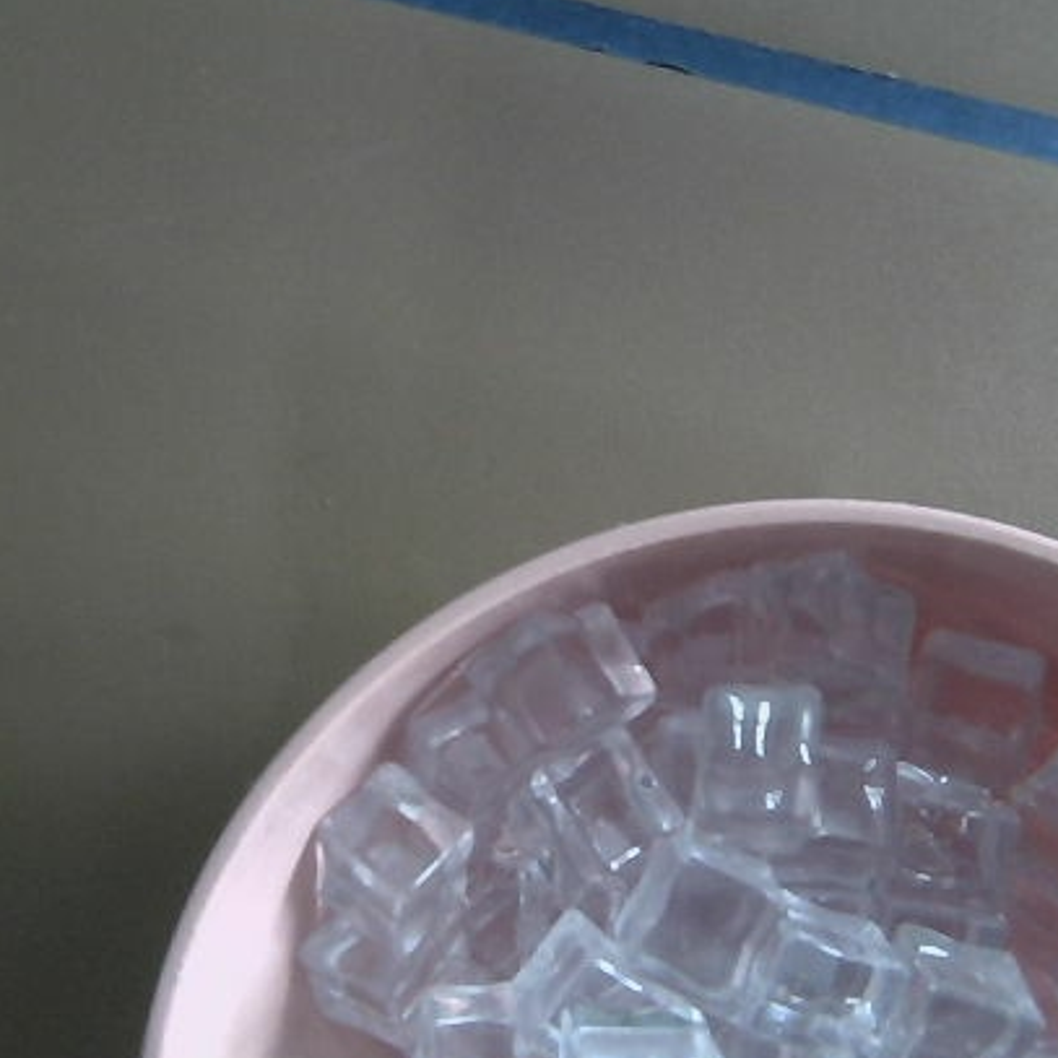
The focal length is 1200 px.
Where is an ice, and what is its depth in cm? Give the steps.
Location: (978, 687)
Opposite edges: (957, 776), (991, 640)
Apparent span = √((991 - 957)² + (776 - 640)²) = 140 px
Real span ≈ 2.6 cm
Distance = focal length × real span / apparent span = 1200 × 2.6 / 140 = 22.3 cm
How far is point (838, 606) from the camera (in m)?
0.21
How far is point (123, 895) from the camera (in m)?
0.28
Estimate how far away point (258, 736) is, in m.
0.28
